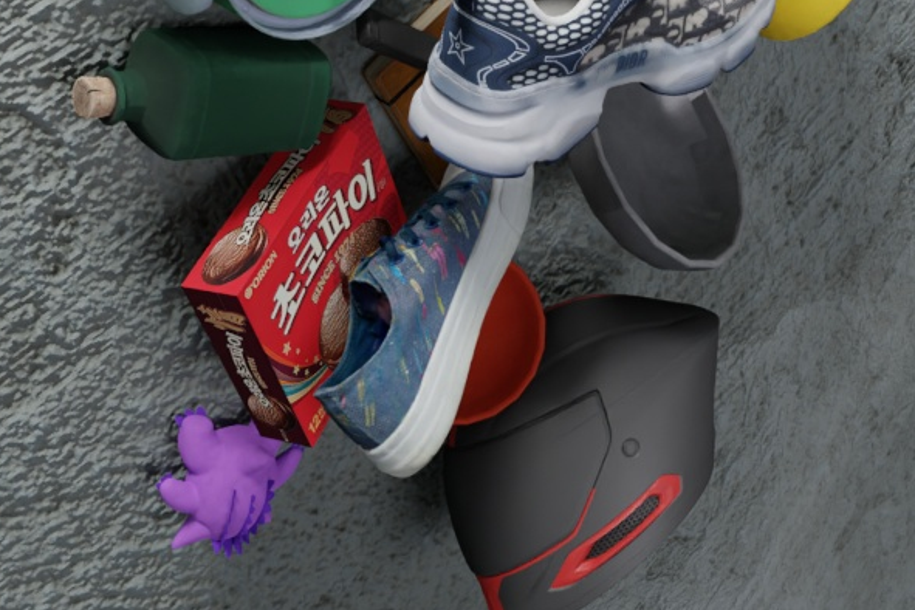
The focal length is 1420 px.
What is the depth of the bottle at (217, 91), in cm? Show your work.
Edge pixels: (72, 95), (331, 90)
Real size across the view ≈ 13.6 cm
Apparent size = √((331 - 72)² + (95 - 90)²) = 259 px
Depth = focal length · real size / apparent size = 1420 · 13.6 / 259 = 74.6 cm
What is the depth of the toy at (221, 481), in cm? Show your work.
Edge pixels: (250, 422), (215, 549)
Real size across the view ≈ 8.2 cm
Apparent size = √((250 - 215)² + (549 - 422)²) = 132 px
Depth = focal length · real size / apparent size = 1420 · 8.2 / 132 = 88.2 cm
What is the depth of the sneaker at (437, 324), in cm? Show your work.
Edge pixels: (472, 172), (368, 458)
Real size across the view ≈ 18.4 cm
Apparent size = √((472 - 368)² + (458 - 172)²) = 304 px
Depth = focal length · real size / apparent size = 1420 · 18.4 / 304 = 85.9 cm
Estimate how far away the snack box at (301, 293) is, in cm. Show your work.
Edge pixels: (367, 107), (251, 420)
Real size across the view ≈ 19.6 cm
Apparent size = √((367 - 251)² + (420 - 107)²) = 334 px
Depth = focal length · real size / apparent size = 1420 · 19.6 / 334 = 83.3 cm
